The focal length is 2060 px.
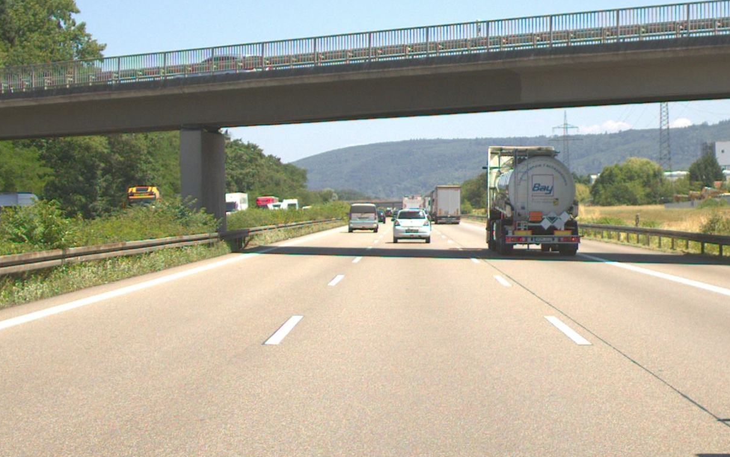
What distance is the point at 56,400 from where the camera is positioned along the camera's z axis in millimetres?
16322

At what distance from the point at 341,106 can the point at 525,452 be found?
58965 mm

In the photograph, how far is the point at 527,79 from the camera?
65.8m

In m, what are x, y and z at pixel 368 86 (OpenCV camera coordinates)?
(0.13, -4.82, 70.60)

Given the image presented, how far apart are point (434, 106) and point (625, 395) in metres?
52.3

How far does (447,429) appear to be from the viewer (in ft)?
46.7

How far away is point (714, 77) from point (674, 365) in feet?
138

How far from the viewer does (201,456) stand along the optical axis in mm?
12629

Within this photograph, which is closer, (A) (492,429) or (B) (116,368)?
(A) (492,429)

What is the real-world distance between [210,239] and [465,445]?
162 feet

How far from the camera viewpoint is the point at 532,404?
631 inches

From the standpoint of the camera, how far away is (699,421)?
14797 mm

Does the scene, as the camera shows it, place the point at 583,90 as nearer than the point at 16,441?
No

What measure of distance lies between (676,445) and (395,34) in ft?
180

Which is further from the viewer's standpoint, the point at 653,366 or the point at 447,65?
the point at 447,65

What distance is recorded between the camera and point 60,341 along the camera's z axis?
23123 millimetres

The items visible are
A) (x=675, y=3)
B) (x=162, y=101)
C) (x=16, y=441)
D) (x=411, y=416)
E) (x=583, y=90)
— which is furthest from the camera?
(x=162, y=101)

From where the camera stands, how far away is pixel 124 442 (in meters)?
13.4

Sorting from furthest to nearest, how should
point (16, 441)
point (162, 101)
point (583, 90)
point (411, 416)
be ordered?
point (162, 101) → point (583, 90) → point (411, 416) → point (16, 441)

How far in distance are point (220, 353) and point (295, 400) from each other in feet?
17.0

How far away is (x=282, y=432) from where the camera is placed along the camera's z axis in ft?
46.3

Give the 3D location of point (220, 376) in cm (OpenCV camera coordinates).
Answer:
(-129, 132, 1856)

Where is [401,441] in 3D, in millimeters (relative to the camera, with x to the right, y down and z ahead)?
(241, 1389, 13543)
